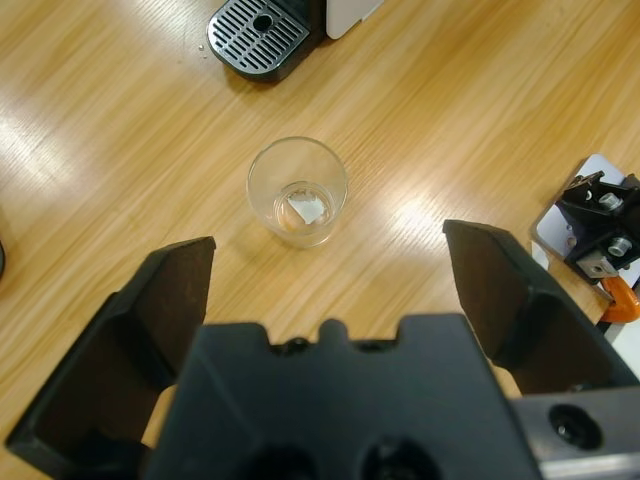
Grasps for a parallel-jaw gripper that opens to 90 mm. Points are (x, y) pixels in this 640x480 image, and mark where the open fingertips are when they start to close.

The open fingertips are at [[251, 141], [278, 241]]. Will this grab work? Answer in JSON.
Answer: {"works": true}

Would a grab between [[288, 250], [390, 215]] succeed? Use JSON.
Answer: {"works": false, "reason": "misses"}

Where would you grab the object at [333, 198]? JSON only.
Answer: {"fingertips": [[242, 198], [352, 172]]}

